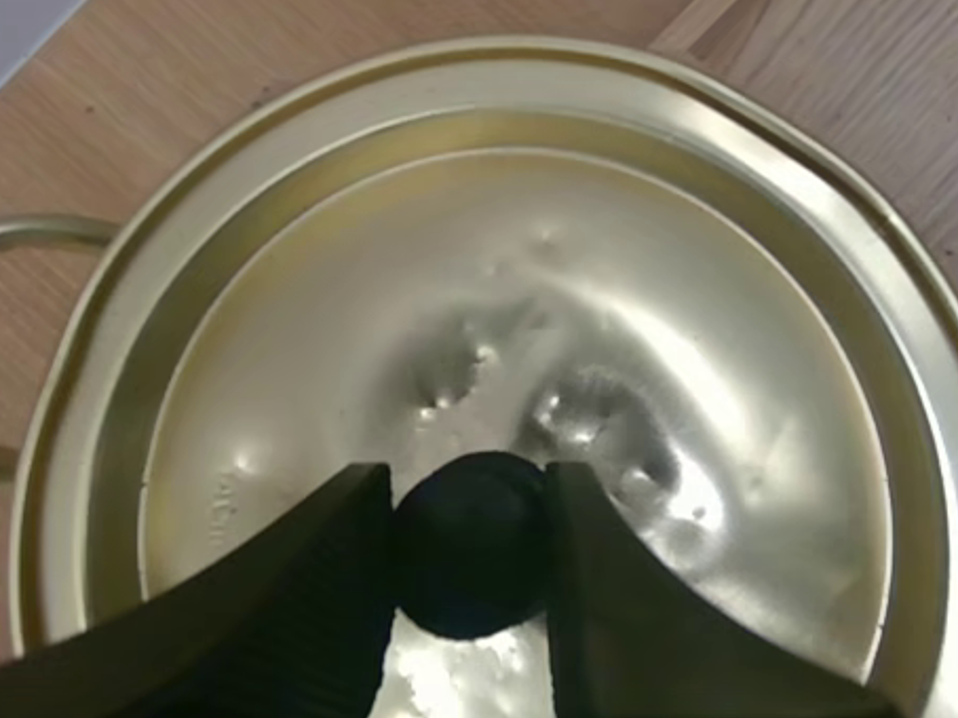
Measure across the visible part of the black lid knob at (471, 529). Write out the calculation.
Physical span ~ 2.7 cm
Opposite edges: (471, 455), (471, 640)
Apparent span = 640 - 455 = 185 px
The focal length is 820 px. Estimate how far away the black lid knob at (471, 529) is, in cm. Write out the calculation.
Distance from the camera = focal length * physical span / apparent span = 820 * 2.7 / 185 = 12.0 cm
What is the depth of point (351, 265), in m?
0.147
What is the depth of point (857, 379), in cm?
13.6
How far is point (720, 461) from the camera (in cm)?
13.8
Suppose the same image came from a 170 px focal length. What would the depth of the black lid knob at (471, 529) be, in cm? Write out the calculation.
Distance from the camera = focal length * physical span / apparent span = 170 * 2.7 / 185 = 2.5 cm
